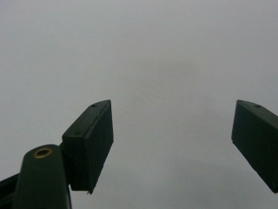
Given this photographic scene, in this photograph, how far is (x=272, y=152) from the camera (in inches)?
2.67

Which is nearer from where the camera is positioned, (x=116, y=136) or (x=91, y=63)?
(x=116, y=136)

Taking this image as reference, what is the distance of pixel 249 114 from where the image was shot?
8.2 cm

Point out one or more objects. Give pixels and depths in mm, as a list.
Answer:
- white tabletop (166, 52): 215 mm

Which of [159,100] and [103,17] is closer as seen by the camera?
[159,100]

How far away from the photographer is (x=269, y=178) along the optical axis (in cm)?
7.0

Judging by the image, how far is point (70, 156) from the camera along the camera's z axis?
7.3cm

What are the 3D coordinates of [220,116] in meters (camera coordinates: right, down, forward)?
(0.075, 0.011, 0.167)

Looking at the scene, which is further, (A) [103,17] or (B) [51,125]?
(A) [103,17]

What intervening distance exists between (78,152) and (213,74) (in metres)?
0.163

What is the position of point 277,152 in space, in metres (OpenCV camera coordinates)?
(0.051, 0.018, 0.065)

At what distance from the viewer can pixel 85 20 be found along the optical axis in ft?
0.888

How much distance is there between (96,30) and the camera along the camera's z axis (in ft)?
0.841

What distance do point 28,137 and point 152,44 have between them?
165mm

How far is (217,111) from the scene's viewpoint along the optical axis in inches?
6.69

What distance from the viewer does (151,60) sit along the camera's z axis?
0.701ft

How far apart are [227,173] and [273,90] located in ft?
0.310
